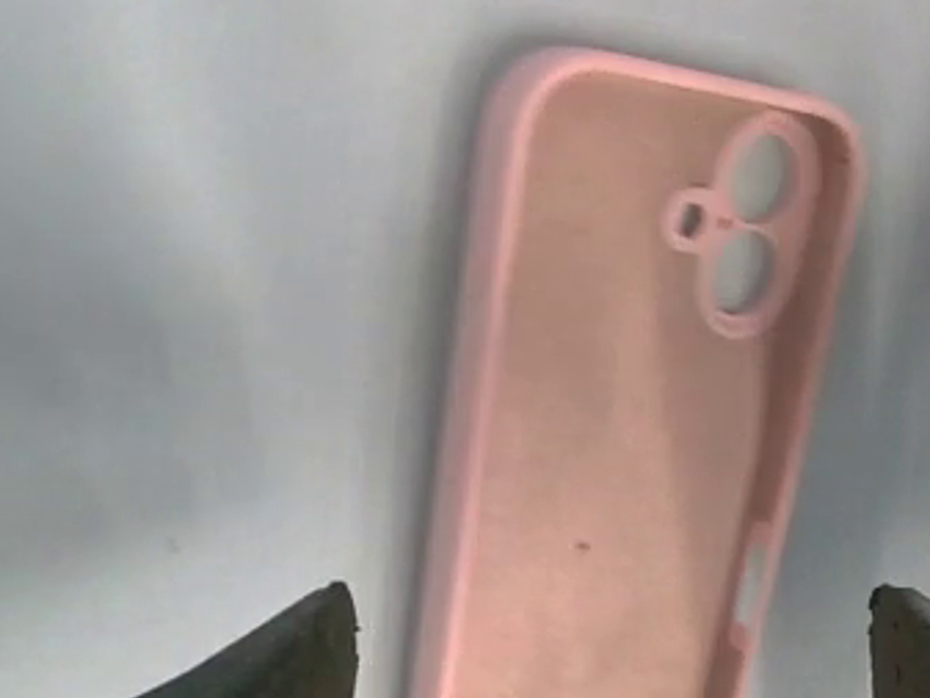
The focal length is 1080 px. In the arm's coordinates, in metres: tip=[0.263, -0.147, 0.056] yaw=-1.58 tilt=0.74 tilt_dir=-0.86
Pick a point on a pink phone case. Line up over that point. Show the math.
Pink phone case: at (627, 409)
Going straight down, the gripper lands at: (449, 494)
Gap right in the picture: about 0.038 m
Gap up in the picture: about 0.007 m
Picture right, in the arm's axes = (cos(yaw), sin(yaw)) = (cos(-1.58), sin(-1.58)) = (-0.009, -1.000)
Picture up, in the arm's axes = (-sin(yaw), cos(yaw)) = (1.000, -0.009)
Move = gap right * picture right + gap up * picture up = 0.038 * (-0.009, -1.000) + 0.007 * (1.000, -0.009) = (0.007, -0.038) m
New position = tip + move = (0.263, -0.147) + (0.007, -0.038) = (0.270, -0.185) m
Distance to move = sqrt(0.007^2 + (-0.038)^2) = 0.039 m
Lined up before the move (within 0.02 m)? 0.039 >= 0.02, so no
